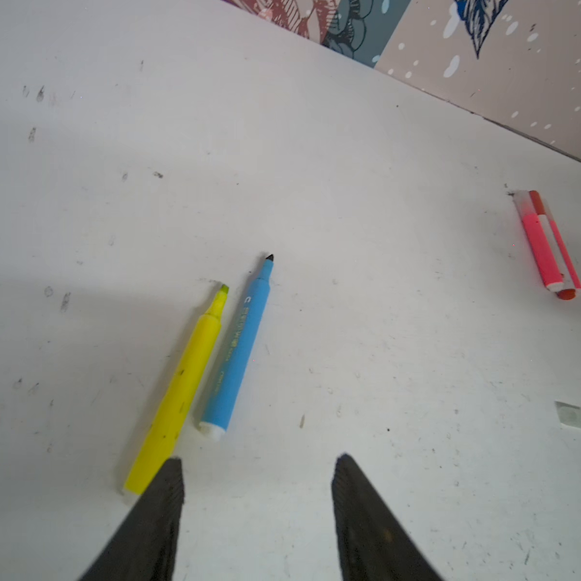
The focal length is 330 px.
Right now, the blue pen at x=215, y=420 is 90mm from the gripper tips.
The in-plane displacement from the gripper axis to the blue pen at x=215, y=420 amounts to 21mm to the left and 55mm down.
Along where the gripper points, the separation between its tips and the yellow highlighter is 80mm.
